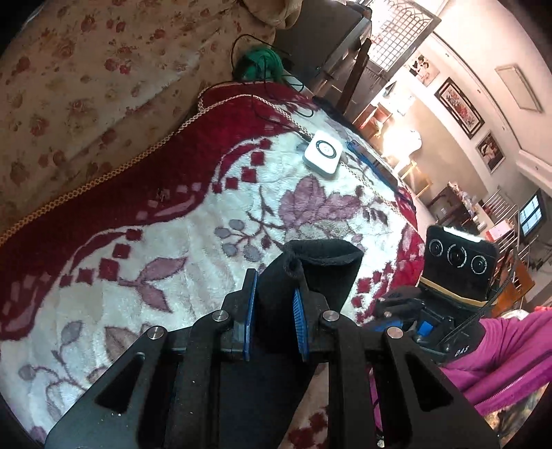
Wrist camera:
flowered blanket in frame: yes
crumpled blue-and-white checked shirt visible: no
